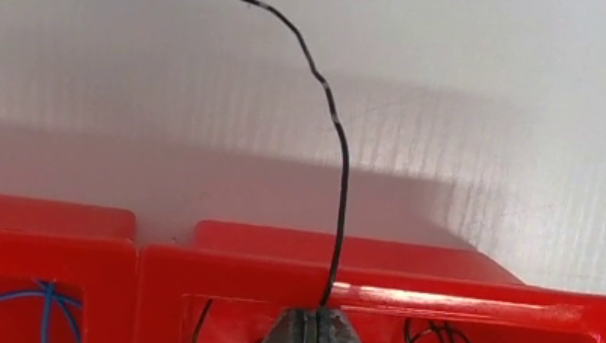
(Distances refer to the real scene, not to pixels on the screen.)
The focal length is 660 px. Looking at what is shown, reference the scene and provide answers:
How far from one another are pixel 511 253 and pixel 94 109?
15.1 centimetres

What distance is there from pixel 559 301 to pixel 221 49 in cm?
12.7

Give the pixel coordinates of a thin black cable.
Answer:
(343, 191)

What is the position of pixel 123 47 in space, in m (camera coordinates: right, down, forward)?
(-0.056, -0.038, 0.211)

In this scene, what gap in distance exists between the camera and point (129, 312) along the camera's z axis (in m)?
0.143

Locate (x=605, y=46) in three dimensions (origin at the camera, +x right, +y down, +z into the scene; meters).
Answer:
(0.104, -0.043, 0.227)

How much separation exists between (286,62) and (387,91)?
0.114 ft

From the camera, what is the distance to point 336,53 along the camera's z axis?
21.7 cm

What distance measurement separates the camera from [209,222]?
0.712 ft

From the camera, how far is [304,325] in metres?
0.125

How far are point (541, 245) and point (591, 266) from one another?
0.022m

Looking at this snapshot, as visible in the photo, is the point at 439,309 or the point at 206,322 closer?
the point at 439,309

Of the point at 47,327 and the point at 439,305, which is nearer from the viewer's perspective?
the point at 439,305

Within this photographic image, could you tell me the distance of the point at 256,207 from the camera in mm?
222

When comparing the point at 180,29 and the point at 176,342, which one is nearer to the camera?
the point at 176,342

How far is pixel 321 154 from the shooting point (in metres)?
0.221

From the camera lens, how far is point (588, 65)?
0.227 meters

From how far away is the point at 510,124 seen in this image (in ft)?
0.744
